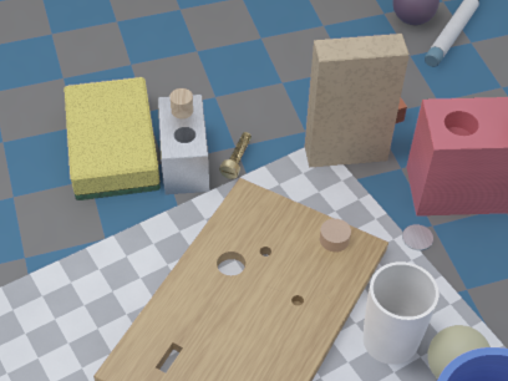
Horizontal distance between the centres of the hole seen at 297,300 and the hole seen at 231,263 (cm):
5.4 centimetres
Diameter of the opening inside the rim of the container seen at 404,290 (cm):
3.8 centimetres
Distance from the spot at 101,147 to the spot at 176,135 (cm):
5.6 centimetres
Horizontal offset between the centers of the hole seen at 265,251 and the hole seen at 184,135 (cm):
10.1 centimetres
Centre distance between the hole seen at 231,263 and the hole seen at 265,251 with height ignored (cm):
2.6 centimetres
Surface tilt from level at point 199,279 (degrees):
0 deg
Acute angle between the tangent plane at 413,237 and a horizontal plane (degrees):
0 deg
